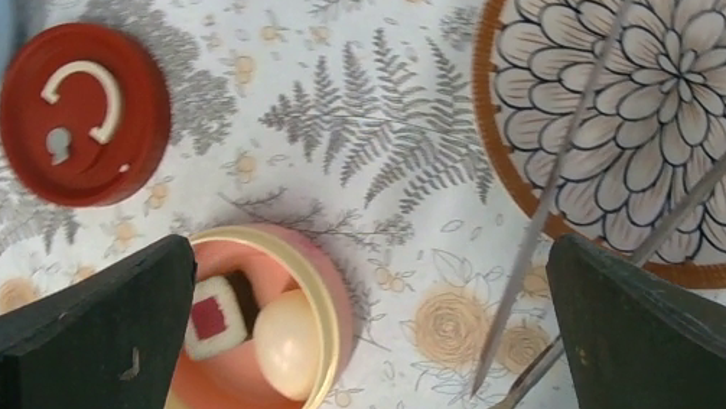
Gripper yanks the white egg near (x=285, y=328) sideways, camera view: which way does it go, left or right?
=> Right
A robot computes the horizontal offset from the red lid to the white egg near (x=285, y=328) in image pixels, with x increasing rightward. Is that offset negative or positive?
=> Positive
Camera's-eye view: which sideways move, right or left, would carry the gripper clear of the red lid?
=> Right
